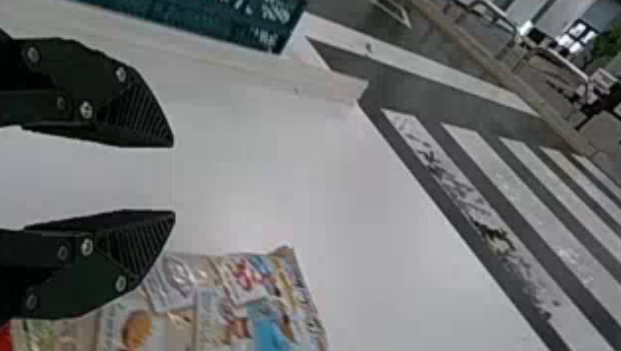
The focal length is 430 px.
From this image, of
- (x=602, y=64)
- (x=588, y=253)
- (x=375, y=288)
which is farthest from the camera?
(x=602, y=64)

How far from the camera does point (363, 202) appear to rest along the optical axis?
0.541 metres

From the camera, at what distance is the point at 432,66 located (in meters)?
4.802

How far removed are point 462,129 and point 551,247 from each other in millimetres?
1256

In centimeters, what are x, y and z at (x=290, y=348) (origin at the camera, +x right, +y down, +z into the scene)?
(-1.2, 10.9, 27.1)

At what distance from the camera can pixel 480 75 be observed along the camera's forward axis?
19.147 ft

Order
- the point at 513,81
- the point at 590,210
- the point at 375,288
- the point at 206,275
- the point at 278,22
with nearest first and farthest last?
the point at 206,275 < the point at 375,288 < the point at 278,22 < the point at 590,210 < the point at 513,81

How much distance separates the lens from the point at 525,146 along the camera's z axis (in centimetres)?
429.7

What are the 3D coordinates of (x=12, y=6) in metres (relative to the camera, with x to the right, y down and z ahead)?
(-0.297, -0.169, 0.422)

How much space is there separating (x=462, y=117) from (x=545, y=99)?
327.4 cm

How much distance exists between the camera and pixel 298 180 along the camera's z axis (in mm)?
502

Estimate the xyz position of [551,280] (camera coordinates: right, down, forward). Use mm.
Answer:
(1365, 600, 2422)

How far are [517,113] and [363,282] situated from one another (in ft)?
18.263

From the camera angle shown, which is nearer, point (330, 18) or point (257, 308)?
point (257, 308)

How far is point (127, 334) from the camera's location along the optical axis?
221mm

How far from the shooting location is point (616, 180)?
5422 millimetres

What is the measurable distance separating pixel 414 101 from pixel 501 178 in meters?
0.909

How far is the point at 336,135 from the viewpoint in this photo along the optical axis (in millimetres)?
637

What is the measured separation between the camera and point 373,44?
4.155 meters

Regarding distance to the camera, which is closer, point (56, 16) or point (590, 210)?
point (56, 16)

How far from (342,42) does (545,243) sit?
2.214 meters

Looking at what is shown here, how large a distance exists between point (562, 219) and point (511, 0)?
9177mm

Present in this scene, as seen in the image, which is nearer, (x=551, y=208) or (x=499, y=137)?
(x=551, y=208)
